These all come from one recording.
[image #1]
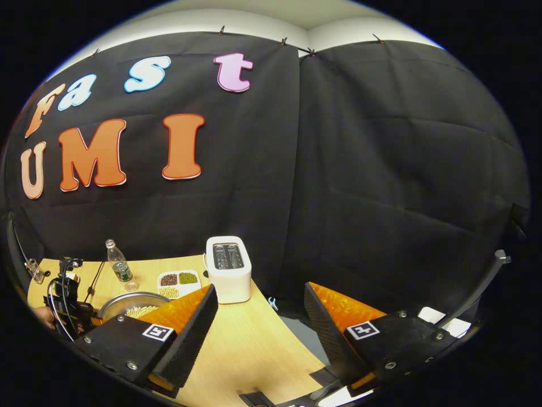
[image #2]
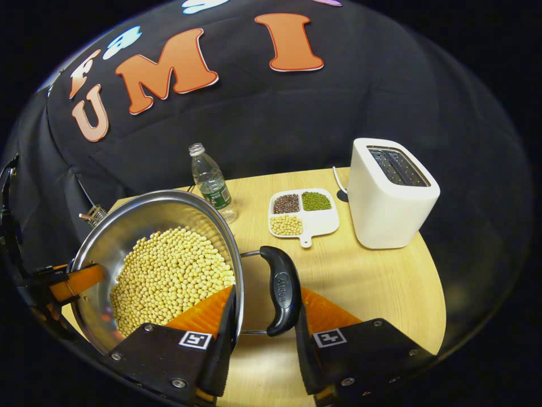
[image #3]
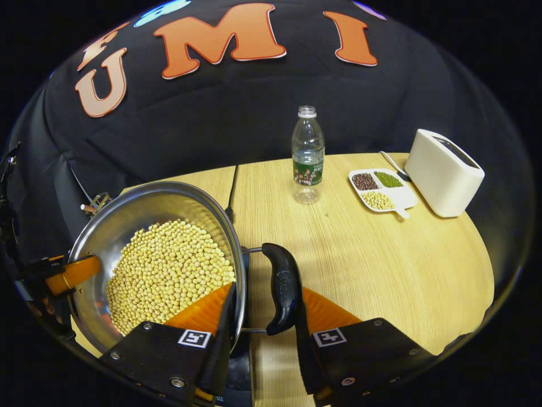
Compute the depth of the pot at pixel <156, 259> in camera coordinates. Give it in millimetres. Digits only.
192
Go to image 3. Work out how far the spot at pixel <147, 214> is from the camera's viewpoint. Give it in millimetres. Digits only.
219
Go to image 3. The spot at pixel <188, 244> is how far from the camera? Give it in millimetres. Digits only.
203
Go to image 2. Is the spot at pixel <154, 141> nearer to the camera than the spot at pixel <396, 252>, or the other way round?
spot at pixel <396, 252>
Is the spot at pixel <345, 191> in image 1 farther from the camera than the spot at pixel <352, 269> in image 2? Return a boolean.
True
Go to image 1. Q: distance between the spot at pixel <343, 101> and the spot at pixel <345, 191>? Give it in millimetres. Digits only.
498
